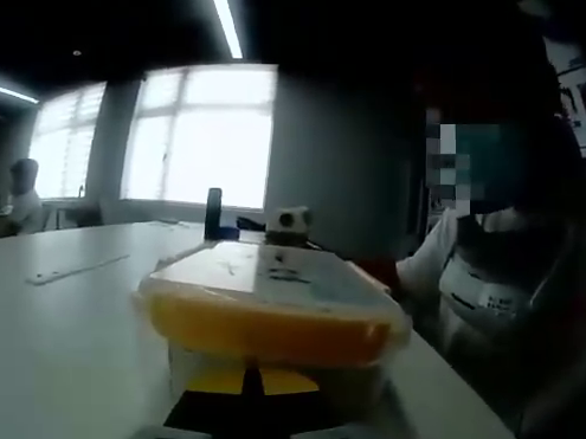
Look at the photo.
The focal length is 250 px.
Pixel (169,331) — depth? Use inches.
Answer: 3.8
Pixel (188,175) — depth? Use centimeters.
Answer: 260.9
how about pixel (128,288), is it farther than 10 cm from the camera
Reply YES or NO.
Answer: YES
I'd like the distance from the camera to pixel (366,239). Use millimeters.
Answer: 2604
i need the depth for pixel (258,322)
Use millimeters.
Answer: 99
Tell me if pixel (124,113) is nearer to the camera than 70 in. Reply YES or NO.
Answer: NO
